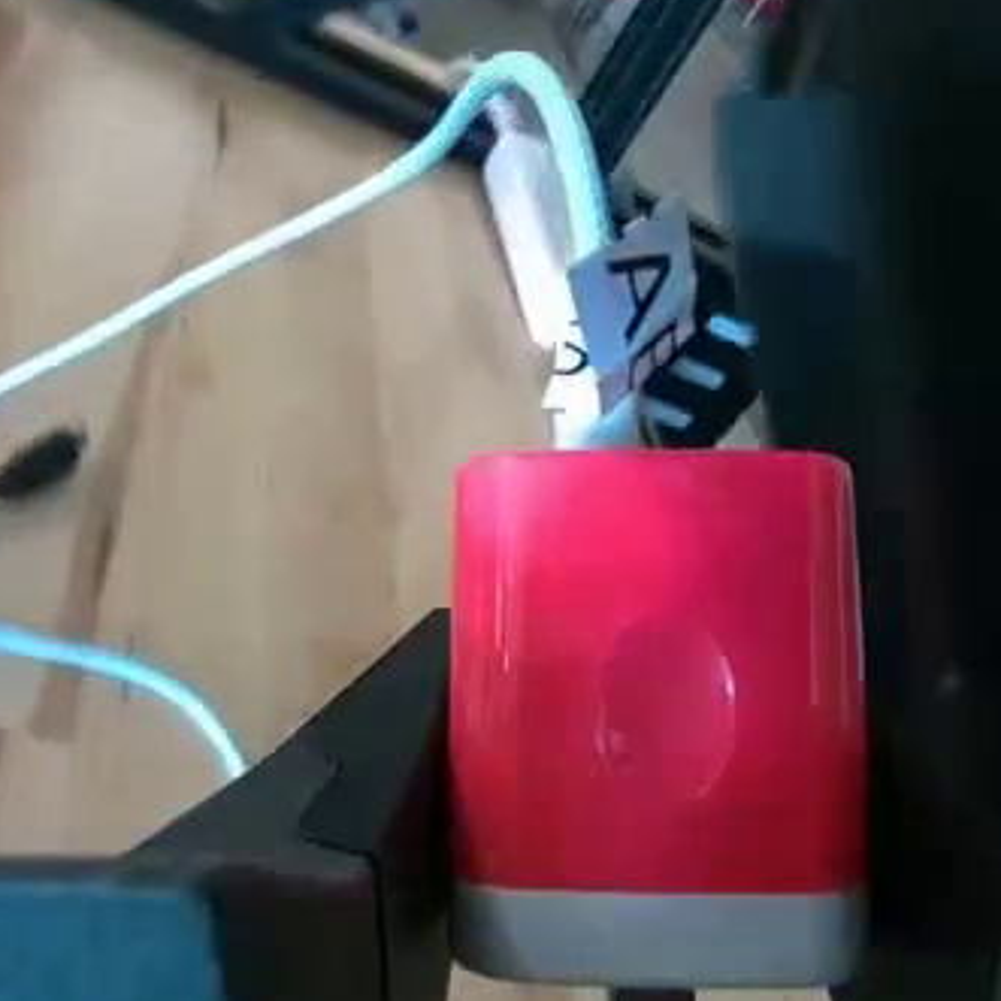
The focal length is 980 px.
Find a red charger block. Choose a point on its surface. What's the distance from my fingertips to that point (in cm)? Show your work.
Where the fingertips would meet: pixel (613, 654), depth ≈ 11.0 cm
Red charger block: pixel (654, 615), depth ≈ 7.1 cm
Ahead = object depth - fingertip depth = 7.1 - 11.0 = -3.9 cm
Right of the fingertips ≈ -0.1 cm
Down from the fingertips ≈ -0.9 cm
Straight-line distance = √(ahead² + right² + down²) = √((-3.9)² + (-0.1)² + (-0.9)²) = 4.0 cm
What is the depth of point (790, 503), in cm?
7.2
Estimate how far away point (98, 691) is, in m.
0.246
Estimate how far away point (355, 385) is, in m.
0.396
